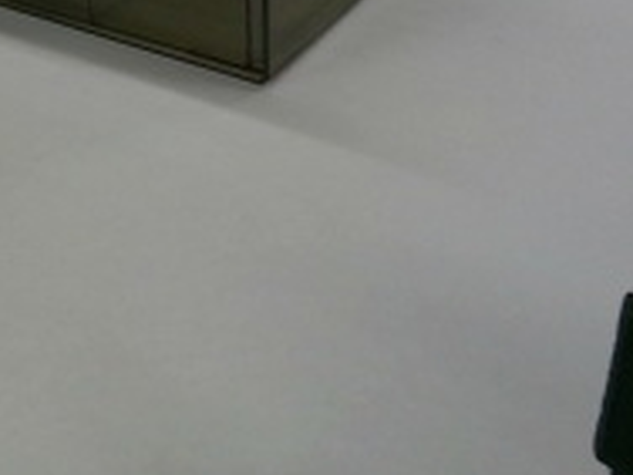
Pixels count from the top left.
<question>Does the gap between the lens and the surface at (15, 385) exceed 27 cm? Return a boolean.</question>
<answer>False</answer>
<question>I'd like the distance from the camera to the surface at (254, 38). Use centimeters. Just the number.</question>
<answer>24.3</answer>
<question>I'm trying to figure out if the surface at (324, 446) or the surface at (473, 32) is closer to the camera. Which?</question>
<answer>surface at (324, 446)</answer>
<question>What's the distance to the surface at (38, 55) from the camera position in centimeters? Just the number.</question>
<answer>26.9</answer>
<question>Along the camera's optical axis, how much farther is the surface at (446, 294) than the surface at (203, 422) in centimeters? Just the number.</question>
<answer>3.1</answer>
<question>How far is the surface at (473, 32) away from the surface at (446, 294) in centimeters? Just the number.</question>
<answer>13.1</answer>
